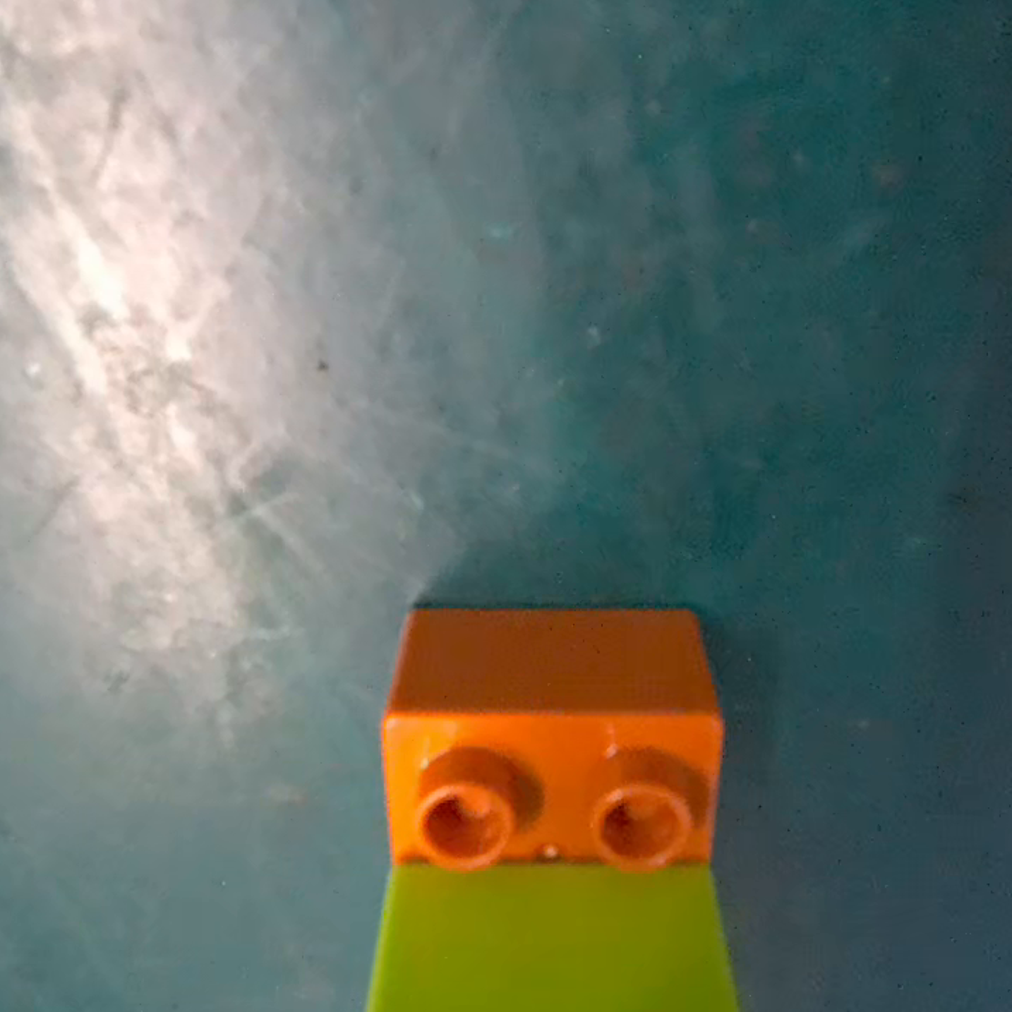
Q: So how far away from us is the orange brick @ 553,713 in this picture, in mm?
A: 85
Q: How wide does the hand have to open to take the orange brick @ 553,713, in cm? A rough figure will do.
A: 3
